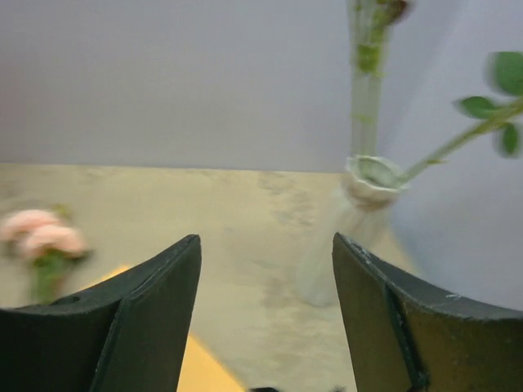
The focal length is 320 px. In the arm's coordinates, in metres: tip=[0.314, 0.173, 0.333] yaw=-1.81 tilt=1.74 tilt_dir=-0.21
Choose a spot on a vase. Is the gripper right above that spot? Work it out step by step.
Vase: pixel (369, 188)
Where the gripper would land: below the image
Gap right in the image ≈ 0.134 m
Gap up in the image ≈ 0.186 m
Image right, in the arm's axes = (cos(yaw), sin(yaw)) = (cos(-1.81), sin(-1.81)) = (-0.237, -0.972)
Image up, in the arm's axes = (-sin(yaw), cos(yaw)) = (0.972, -0.237)
Move = gap right × image right + gap up × image up = 0.134 × (-0.237, -0.972) + 0.186 × (0.972, -0.237) = (0.149, -0.174) m
New position = tip + move = (0.314, 0.173) + (0.149, -0.174) = (0.463, -0.001) m
Length of the move = √(0.149² + (-0.174)²) = 0.229 m
Lined up (within 0.02 m)? 0.229 ≥ 0.02, so no
